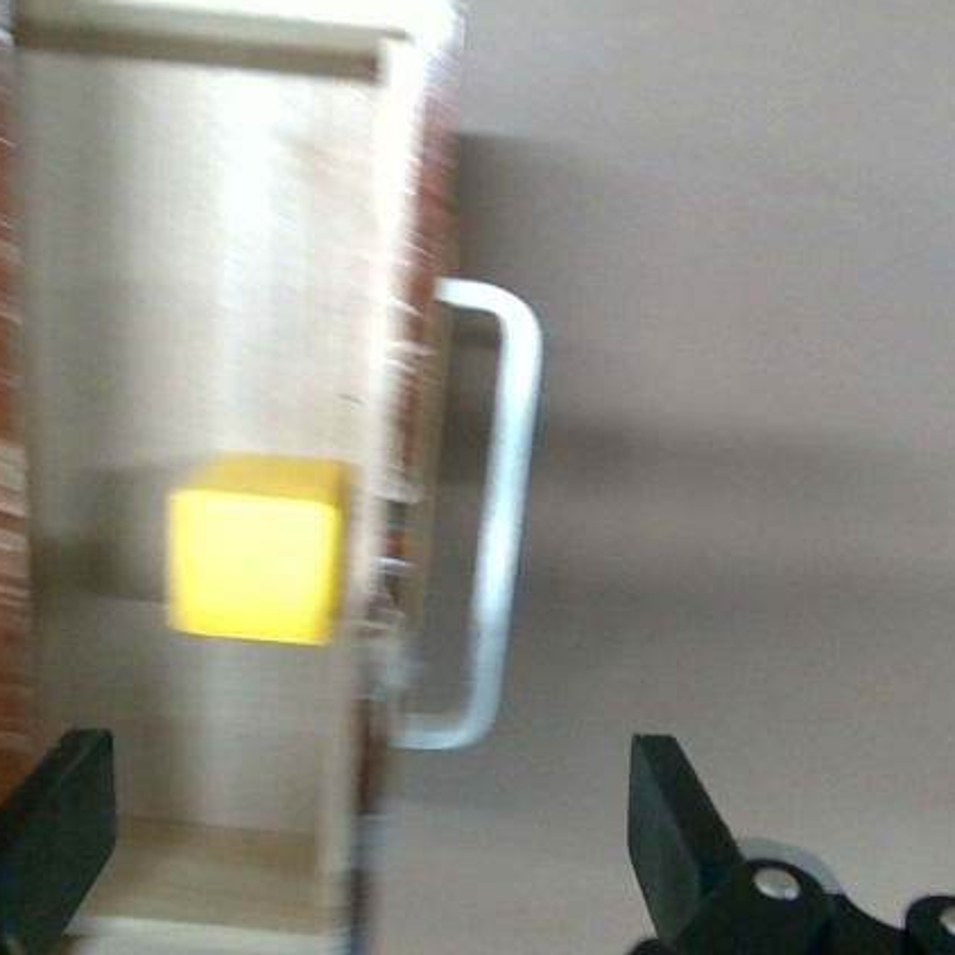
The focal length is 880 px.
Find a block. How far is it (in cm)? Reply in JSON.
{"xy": [254, 548], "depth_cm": 25.7}
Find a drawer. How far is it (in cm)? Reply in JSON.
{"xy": [186, 299], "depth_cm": 28.8}
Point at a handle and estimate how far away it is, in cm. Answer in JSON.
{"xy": [496, 526], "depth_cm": 45.2}
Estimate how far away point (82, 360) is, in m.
0.29
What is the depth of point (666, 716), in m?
0.47
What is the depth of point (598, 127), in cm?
40.4
